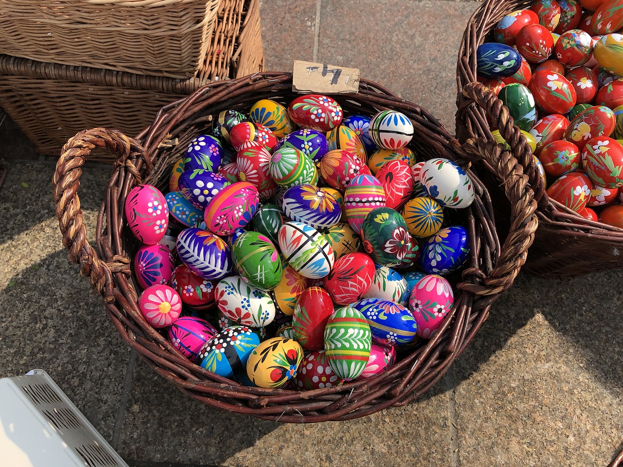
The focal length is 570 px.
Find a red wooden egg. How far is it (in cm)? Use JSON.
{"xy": [311, 317], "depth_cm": 47.5}
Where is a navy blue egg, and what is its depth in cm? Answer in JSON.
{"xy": [445, 251], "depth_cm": 50.6}
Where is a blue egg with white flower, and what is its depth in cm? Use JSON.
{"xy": [387, 321], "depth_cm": 46.8}
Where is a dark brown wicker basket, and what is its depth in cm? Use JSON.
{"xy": [284, 402], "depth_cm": 42.3}
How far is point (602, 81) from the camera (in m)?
0.632
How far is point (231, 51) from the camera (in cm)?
65.0
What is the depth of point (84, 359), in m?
0.615
